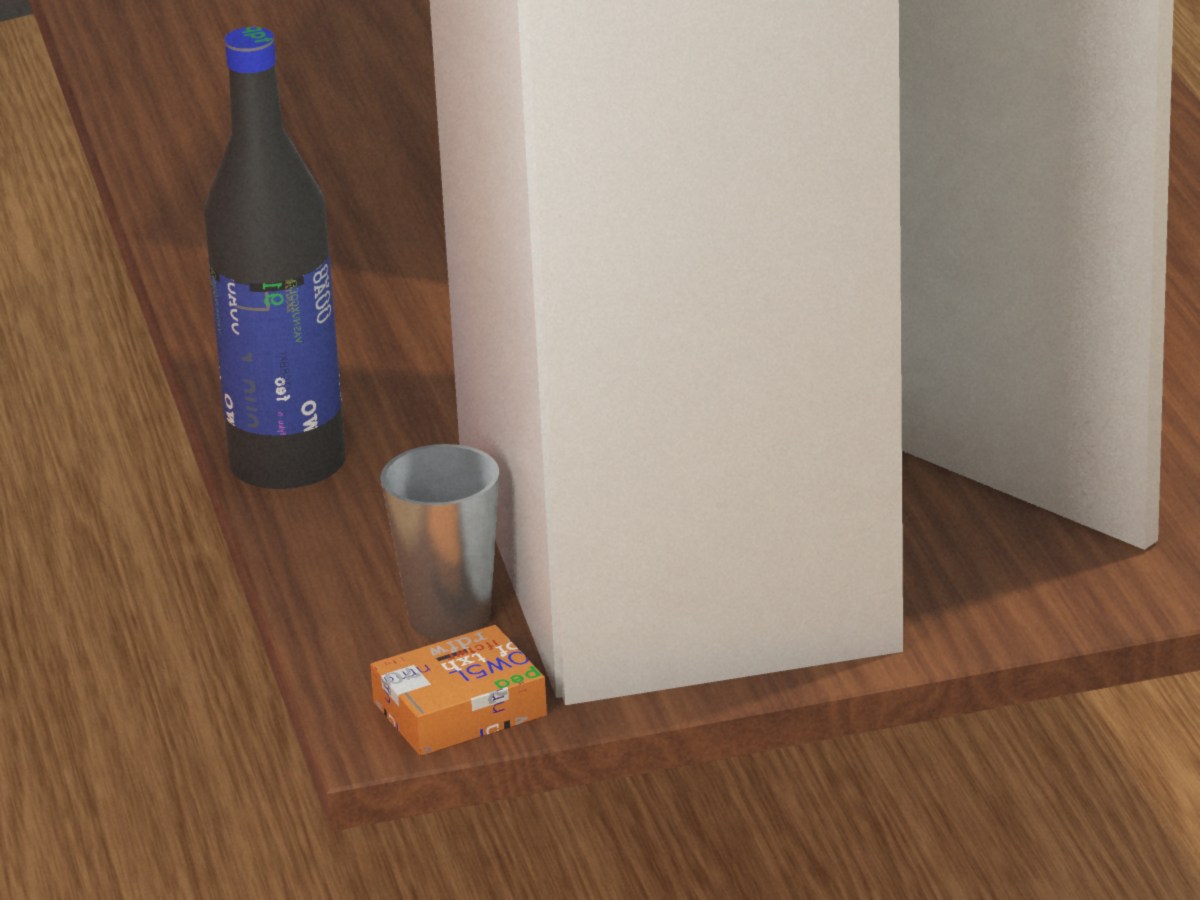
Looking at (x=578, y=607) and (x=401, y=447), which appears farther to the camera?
(x=401, y=447)

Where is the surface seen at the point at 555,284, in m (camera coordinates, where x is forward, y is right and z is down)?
(2.413, -0.025, -0.092)

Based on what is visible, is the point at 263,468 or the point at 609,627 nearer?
the point at 609,627

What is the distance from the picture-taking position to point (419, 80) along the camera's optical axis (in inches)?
129.63

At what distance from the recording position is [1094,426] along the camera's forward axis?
2657 millimetres

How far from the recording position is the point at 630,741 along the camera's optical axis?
2527 millimetres

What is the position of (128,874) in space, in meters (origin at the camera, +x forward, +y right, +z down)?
(3.534, -0.384, 0.346)

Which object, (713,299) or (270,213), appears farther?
(270,213)

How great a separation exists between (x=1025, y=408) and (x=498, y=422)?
0.332 metres

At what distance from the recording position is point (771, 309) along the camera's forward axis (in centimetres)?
245.1

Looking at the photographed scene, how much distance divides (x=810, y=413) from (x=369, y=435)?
438mm

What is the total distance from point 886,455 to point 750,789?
1.120 metres

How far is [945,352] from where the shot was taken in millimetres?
2720

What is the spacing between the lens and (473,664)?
2.544 metres

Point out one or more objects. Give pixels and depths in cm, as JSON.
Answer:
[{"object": "cup", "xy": [444, 535], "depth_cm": 257.3}, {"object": "box", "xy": [458, 689], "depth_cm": 252.2}]

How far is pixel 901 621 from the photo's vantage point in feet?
8.457

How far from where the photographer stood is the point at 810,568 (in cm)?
254.5

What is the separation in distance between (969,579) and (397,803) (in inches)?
15.53
